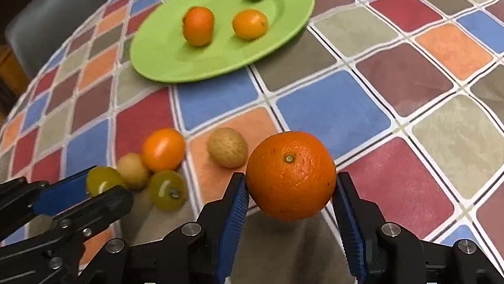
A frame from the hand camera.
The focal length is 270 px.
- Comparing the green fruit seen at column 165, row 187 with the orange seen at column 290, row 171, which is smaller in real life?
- the green fruit
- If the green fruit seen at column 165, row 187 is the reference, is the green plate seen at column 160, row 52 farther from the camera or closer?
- farther
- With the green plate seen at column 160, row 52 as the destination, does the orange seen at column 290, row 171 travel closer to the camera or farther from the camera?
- farther
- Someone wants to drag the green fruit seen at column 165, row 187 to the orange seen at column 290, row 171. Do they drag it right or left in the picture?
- right
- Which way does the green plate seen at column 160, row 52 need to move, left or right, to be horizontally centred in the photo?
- right
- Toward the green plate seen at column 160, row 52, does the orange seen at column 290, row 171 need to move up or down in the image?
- up
